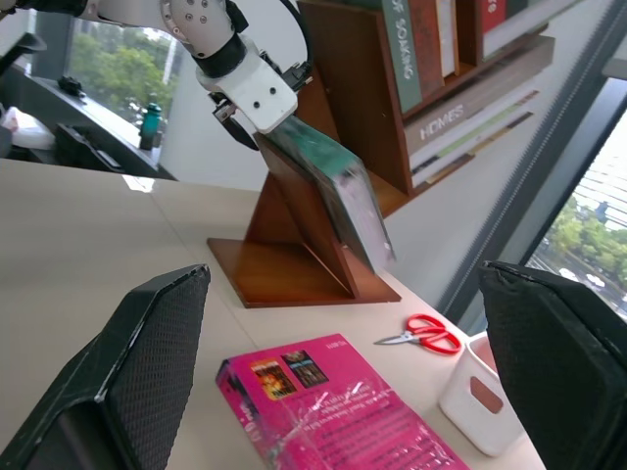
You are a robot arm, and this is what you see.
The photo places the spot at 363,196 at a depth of 36.0 cm.
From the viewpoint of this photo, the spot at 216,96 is 36.2 cm away.
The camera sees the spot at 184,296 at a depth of 8.5 cm.
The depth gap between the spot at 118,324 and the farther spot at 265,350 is 30.6 cm.
